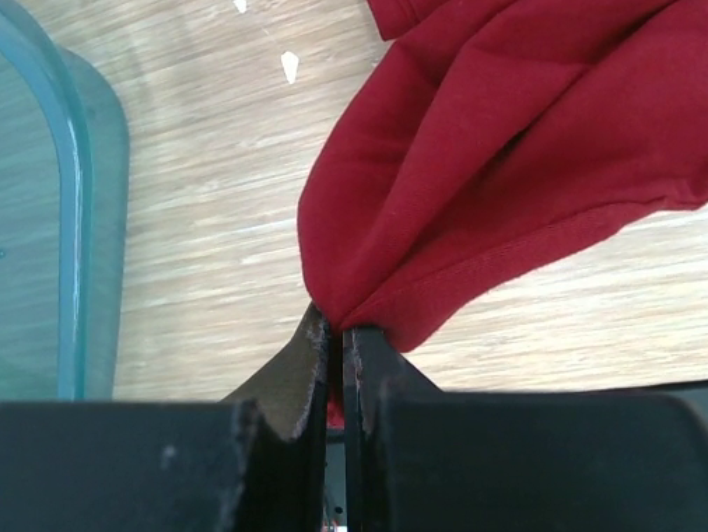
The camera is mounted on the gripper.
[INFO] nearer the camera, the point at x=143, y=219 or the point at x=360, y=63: The point at x=360, y=63.
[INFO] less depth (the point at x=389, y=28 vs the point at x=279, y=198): The point at x=389, y=28.
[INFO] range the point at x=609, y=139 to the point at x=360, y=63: 13.2 centimeters.
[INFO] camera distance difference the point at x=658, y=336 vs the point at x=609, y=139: 7.9 centimeters.
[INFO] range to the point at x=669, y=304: 29.5 centimeters.
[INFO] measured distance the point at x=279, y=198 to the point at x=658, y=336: 22.8 centimeters.
